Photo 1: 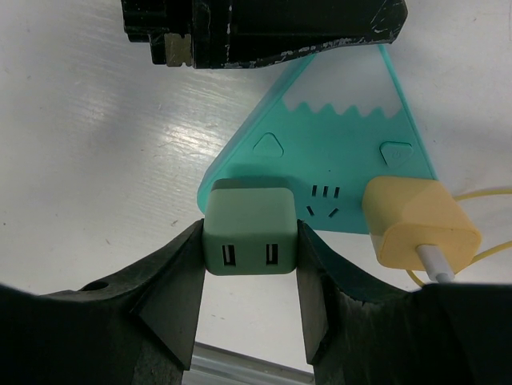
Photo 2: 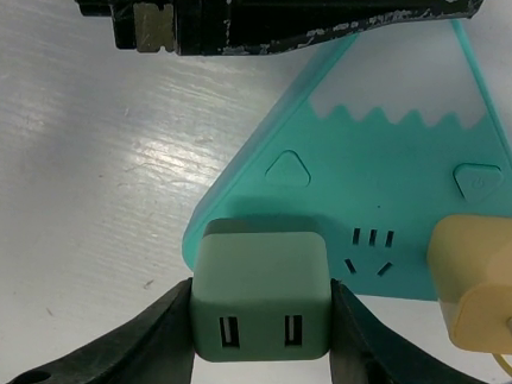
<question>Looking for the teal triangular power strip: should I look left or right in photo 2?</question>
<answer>Right.</answer>
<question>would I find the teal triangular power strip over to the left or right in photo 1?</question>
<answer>Right.</answer>
